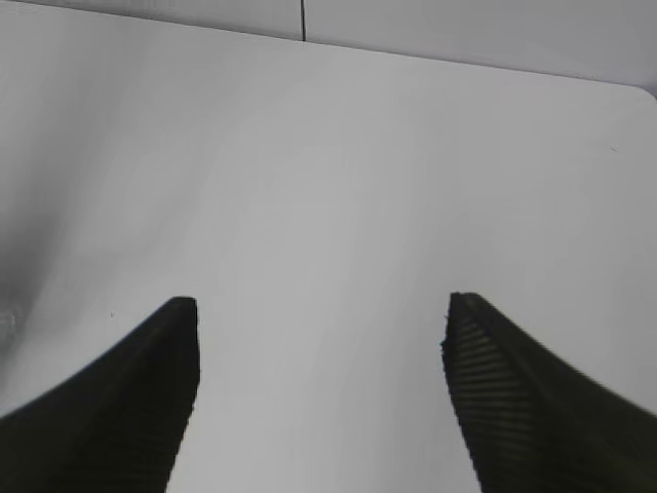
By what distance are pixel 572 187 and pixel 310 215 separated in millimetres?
242

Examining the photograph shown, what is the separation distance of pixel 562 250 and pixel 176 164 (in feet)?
1.169

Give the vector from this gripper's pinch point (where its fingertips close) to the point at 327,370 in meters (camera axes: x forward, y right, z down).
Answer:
(0.282, -0.001, 0.088)

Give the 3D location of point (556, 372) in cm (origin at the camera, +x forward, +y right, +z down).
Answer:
(8.4, 3.7, 2.4)

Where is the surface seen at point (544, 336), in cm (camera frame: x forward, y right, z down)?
(41.5, 17.5, 8.9)

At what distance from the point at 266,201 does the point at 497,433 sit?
0.380 m

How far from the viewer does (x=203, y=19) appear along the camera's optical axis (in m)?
0.536

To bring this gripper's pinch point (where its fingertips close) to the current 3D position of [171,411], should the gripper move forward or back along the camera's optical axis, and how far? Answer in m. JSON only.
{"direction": "back", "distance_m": 0.020}

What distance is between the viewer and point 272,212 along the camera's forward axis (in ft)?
1.488

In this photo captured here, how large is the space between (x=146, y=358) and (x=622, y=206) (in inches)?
18.78

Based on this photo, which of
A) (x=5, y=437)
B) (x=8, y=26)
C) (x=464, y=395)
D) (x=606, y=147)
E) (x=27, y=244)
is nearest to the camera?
(x=5, y=437)

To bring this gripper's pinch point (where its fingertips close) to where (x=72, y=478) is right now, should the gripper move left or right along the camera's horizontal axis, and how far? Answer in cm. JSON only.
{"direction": "left", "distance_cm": 3.0}

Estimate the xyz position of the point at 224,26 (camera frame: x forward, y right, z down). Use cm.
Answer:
(53.9, -11.3, -21.4)

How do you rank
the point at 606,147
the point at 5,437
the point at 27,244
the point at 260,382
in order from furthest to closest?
the point at 606,147 → the point at 27,244 → the point at 260,382 → the point at 5,437

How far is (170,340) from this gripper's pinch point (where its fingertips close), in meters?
0.038

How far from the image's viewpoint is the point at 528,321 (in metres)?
0.419

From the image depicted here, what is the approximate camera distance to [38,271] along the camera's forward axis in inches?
16.98

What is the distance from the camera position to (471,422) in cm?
10.6

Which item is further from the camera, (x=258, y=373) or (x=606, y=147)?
(x=606, y=147)

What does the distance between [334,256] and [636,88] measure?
354 millimetres

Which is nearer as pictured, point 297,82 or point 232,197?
point 232,197

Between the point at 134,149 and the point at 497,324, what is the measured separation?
445mm

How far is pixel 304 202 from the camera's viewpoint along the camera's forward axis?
457 mm

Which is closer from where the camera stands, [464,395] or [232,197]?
[464,395]

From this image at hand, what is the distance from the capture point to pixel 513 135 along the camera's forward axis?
48.7 centimetres

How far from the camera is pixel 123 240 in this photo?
1.451ft

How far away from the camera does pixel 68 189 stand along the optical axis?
1.512ft
